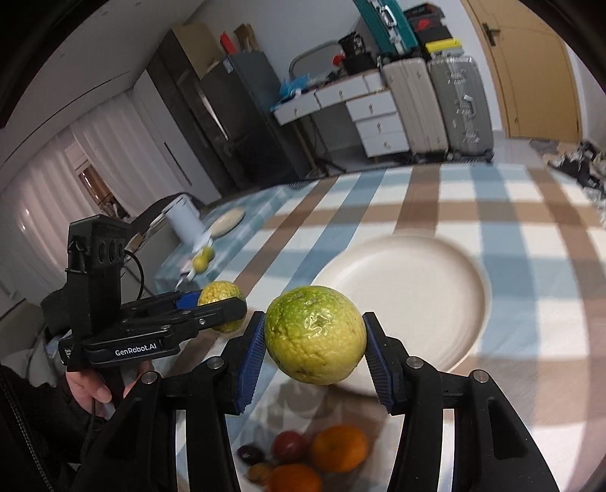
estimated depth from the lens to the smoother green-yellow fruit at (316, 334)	9.2 centimeters
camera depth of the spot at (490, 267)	21.1 centimeters
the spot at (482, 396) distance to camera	5.3 centimeters
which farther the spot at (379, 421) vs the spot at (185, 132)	the spot at (185, 132)
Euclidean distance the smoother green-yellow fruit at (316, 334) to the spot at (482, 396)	7.0 centimeters
